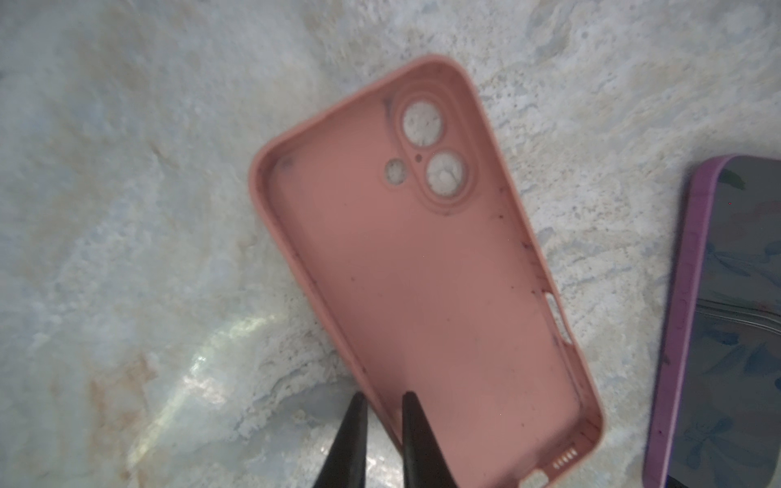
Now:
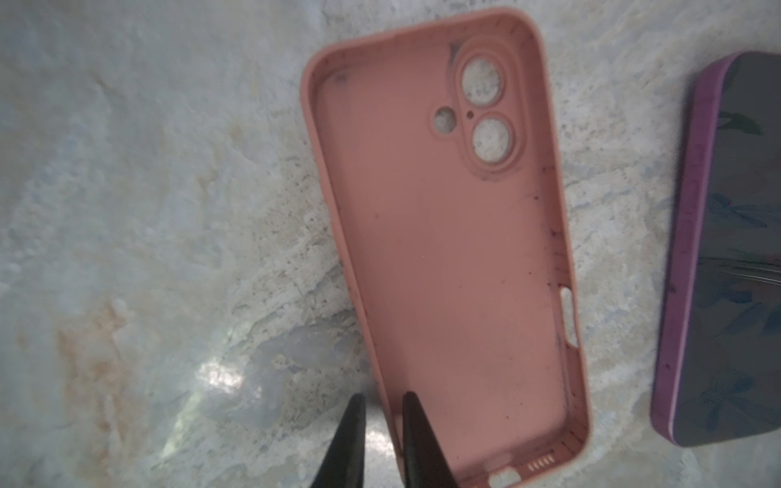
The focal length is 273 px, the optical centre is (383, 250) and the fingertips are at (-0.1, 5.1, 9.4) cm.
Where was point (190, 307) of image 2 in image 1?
[219, 362]
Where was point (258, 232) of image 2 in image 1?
[290, 293]
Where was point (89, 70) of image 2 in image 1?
[147, 140]
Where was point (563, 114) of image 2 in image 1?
[574, 196]
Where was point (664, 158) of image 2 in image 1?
[662, 239]
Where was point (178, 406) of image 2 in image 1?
[199, 457]
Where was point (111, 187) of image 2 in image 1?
[156, 247]
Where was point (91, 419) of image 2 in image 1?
[112, 468]
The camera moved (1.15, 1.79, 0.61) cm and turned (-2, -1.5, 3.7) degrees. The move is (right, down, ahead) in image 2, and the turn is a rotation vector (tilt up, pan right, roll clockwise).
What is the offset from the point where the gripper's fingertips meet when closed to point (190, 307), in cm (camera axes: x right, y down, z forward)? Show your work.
Match in image 1: (219, 362)
Lens distortion: small
With the camera's turn undone = (219, 362) rotated by (2, 1.5, -3.7) degrees = (238, 359)
Parallax in y = 359 − 307 = 52 px
Pixels from centre = 359 − 250 = 109 px
Depth = (focal length × move down − pixels from centre × move ahead) ÷ parallax = (273 × 1.79 − 109 × 0.61) ÷ 52 = (488.67 − 66.49) ÷ 52 = 422.18 ÷ 52 = 8.1 cm
Right of the camera = (x − centre x) × depth ÷ focal length = (190 − 383) × 8.1 ÷ 273 = -5.7 cm
Down from the camera = (y − centre y) × depth ÷ focal length = (307 − 250) × 8.1 ÷ 273 = 1.7 cm
Offset = (right, down, depth) − fingertips = (-5.7, 1.7, 8.1) − (-0.1, 5.1, 9.4) = (-5.6, -3.4, -1.3) cm
Is that point where the fingertips would close? no
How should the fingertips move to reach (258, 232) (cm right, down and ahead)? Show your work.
Match in image 1: (290, 293)
Lens distortion: small
With the camera's turn undone = (290, 293) rotated by (2, 1.5, -3.7) degrees = (301, 289)
Parallax in y = 289 − 232 = 57 px
Pixels from centre = 289 − 250 = 39 px
Depth = (focal length × move down − pixels from centre × move ahead) ÷ parallax = (273 × 1.79 − 39 × 0.61) ÷ 57 = (488.67 − 23.79) ÷ 57 = 464.88 ÷ 57 = 8.2 cm
Right of the camera = (x − centre x) × depth ÷ focal length = (258 − 383) × 8.2 ÷ 273 = -3.8 cm
Down from the camera = (y − centre y) × depth ÷ focal length = (232 − 250) × 8.2 ÷ 273 = -0.5 cm
Offset = (right, down, depth) − fingertips = (-3.8, -0.5, 8.2) − (-0.1, 5.1, 9.4) = (-3.7, -5.6, -1.2) cm
Is that point where the fingertips would close? no
